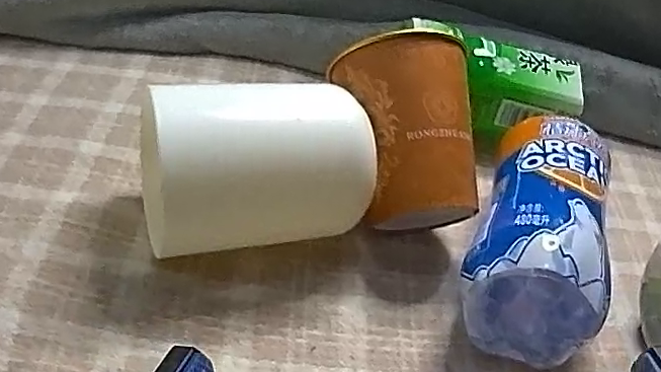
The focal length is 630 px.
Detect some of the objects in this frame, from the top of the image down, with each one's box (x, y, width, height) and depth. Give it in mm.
1. green drink carton: [412, 19, 172, 130], 369 mm
2. orange paper cup: [327, 27, 152, 204], 286 mm
3. white cylindrical cup: [141, 84, 237, 175], 233 mm
4. blue plastic bottle: [461, 116, 150, 254], 240 mm

